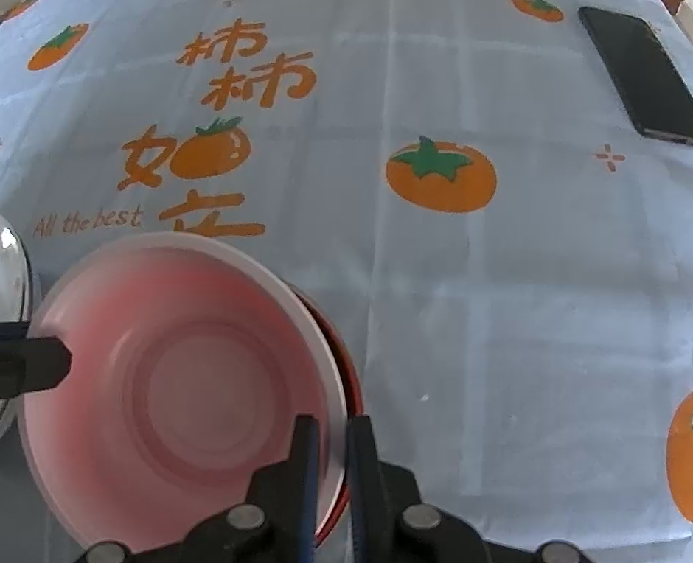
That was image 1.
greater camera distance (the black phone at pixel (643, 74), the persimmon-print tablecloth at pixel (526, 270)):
black phone
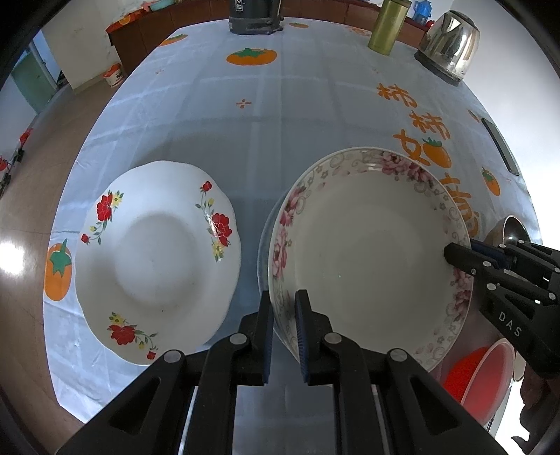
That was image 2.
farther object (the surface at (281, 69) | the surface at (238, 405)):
surface at (281, 69)
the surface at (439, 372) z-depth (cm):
15.1
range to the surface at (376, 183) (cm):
15.5
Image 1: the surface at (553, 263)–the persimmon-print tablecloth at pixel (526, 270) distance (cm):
1.7
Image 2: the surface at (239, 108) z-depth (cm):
22.9
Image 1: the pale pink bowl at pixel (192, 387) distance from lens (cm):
17.2
